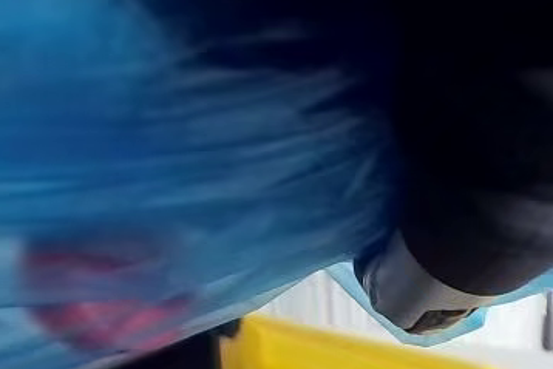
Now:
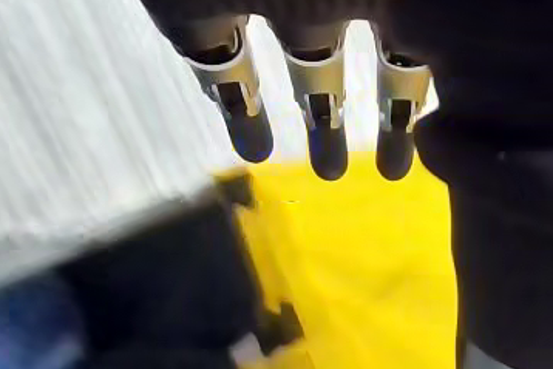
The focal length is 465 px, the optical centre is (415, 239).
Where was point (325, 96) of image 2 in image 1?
moved
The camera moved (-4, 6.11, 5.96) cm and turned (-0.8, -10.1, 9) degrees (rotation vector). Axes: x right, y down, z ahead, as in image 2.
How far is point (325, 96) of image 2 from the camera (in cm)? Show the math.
In image 1: it moved, so can't triangulate
Depth ≈ 17.9 cm
